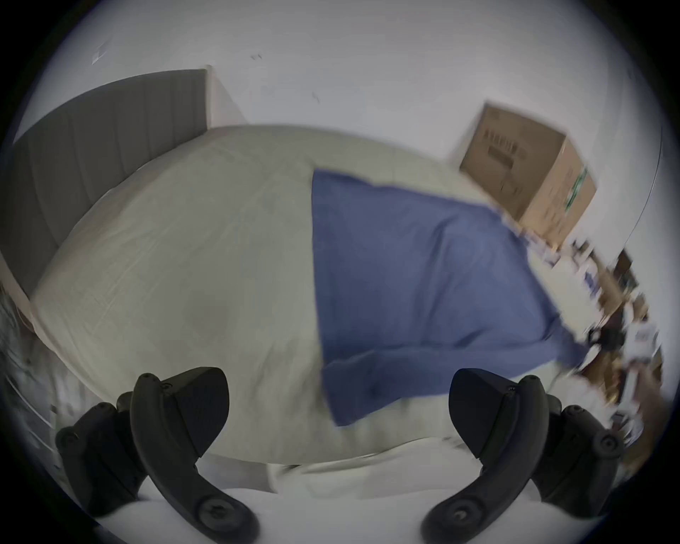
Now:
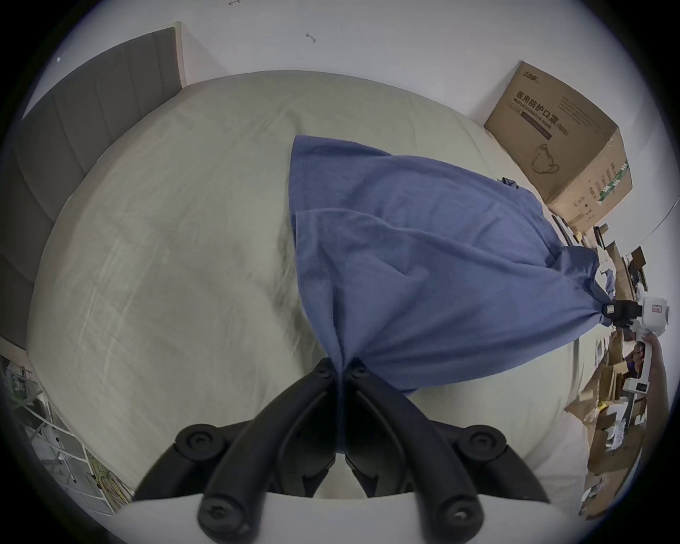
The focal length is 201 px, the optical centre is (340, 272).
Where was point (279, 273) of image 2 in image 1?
[309, 238]
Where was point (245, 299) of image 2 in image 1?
[289, 247]
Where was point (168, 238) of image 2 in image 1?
[231, 216]
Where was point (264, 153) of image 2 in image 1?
[293, 182]
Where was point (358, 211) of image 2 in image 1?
[354, 214]
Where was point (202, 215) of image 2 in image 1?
[256, 208]
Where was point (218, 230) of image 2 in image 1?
[269, 216]
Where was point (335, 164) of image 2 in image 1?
[339, 191]
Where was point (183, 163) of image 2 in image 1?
[234, 179]
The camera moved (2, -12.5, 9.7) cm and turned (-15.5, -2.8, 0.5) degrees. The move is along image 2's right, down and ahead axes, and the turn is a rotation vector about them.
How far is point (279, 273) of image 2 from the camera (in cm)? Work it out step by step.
In image 1: (309, 238)
Lens distortion: small
With the camera's turn undone = (309, 238) rotated by (15.5, 2.8, -0.5) degrees = (316, 179)
Parallax in y = 179 - 273 = -94 px
Pixels from centre = 179 - 272 = -93 px
Depth = (focal length × move down - pixels from centre × move ahead) / parallax = (201 × (-12.5) - (-93) × 9.7) / (-94) = (-2512.5 - (-902.1)) / (-94) = -1610.4 / (-94) = 17.1 cm
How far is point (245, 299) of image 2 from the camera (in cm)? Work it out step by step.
In image 1: (289, 247)
Lens distortion: small
With the camera's turn undone = (289, 247) rotated by (15.5, 2.8, -0.5) degrees = (296, 189)
Parallax in y = 189 - 299 = -110 px
Pixels from centre = 189 - 272 = -83 px
Depth = (focal length × move down - pixels from centre × move ahead) / parallax = (201 × (-12.5) - (-83) × 9.7) / (-110) = (-2512.5 - (-805.1)) / (-110) = -1707.4 / (-110) = 15.5 cm
